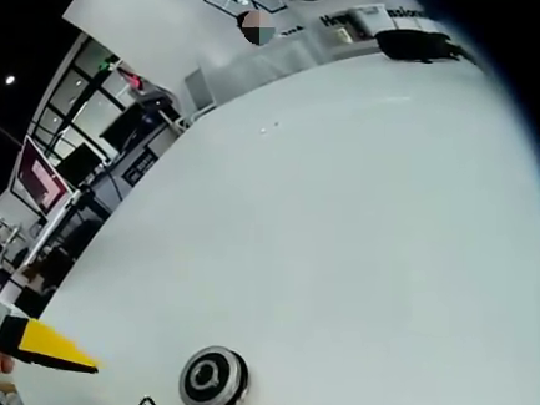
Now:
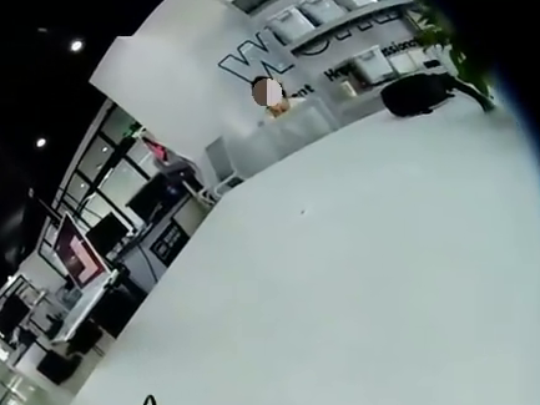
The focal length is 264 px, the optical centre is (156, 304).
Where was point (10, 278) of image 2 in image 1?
out of view
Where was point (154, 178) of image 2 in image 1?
[129, 108]
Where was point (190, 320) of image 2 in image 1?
[149, 232]
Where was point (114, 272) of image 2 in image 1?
[76, 192]
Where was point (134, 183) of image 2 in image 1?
[109, 115]
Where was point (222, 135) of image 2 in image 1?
[202, 65]
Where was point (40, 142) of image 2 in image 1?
[9, 79]
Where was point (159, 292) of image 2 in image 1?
[122, 210]
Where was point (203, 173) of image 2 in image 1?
[181, 103]
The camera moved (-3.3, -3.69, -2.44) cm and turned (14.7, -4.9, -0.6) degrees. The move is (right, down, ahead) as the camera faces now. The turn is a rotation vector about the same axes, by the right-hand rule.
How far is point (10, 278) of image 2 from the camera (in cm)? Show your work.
Match in image 1: out of view, so can't triangulate
Estimated depth ≈ 464.8 cm
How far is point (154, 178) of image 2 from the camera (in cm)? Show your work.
Match in image 1: (129, 108)
Lens distortion: too large to triangulate
Estimated depth ≈ 286.0 cm
